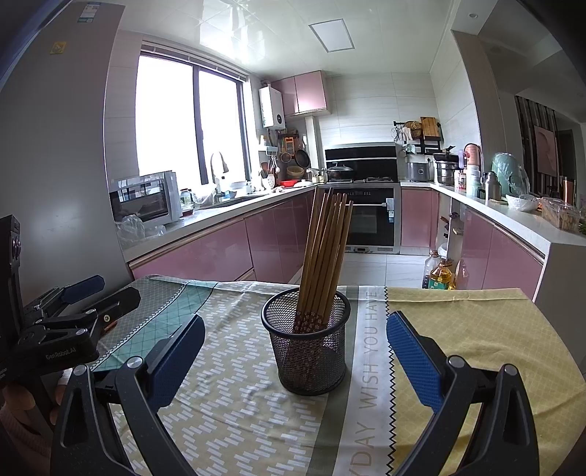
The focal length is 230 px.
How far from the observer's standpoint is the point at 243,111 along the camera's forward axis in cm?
211.5

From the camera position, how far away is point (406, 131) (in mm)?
2142

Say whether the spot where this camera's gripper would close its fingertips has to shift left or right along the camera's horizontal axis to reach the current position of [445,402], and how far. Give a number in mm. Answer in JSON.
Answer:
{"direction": "right", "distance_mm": 45}

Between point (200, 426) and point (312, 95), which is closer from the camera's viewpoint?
point (200, 426)

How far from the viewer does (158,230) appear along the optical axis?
28.00 inches

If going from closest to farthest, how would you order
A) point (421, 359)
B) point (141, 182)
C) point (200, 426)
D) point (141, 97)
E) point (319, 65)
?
point (421, 359) < point (200, 426) < point (141, 182) < point (141, 97) < point (319, 65)

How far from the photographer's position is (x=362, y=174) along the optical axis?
96.11 inches

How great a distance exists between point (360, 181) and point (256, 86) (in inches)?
65.27

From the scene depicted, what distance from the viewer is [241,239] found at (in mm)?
1213

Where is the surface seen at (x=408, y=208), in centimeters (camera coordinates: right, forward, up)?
(117.3, 207.0, 46.2)

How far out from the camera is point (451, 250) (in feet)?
4.568

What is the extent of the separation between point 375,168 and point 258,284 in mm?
2431

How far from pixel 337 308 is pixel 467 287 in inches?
46.89

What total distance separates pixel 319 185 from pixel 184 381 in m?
2.336

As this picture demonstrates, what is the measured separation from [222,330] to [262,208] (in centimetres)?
113.6

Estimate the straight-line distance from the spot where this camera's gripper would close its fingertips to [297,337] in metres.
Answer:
0.061

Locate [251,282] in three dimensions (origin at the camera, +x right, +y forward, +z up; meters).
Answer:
(-0.088, 0.459, -0.059)

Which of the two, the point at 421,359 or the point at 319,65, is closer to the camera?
the point at 421,359

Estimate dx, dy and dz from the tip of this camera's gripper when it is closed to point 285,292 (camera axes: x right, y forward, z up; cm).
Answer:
(-1.0, 12.3, -0.7)

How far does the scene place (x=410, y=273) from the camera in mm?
1870

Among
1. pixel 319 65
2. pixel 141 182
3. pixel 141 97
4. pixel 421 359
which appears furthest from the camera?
pixel 319 65

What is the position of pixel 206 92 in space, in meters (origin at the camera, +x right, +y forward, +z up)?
(-0.820, 1.593, 1.520)

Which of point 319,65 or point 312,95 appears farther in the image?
point 312,95

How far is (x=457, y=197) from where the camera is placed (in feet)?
3.481

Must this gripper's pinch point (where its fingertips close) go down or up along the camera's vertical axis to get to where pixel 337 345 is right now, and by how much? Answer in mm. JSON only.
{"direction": "down", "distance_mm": 51}

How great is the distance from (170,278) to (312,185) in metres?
1.945

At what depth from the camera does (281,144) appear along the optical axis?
102.13 inches
